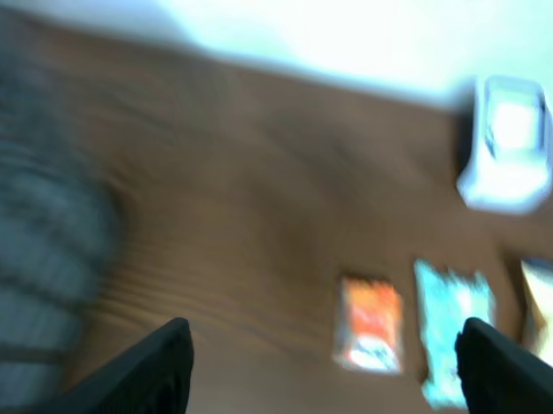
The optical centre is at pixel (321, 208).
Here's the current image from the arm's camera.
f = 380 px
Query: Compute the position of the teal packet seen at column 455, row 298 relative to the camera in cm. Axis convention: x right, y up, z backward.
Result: [13.2, -9.0, -36.9]
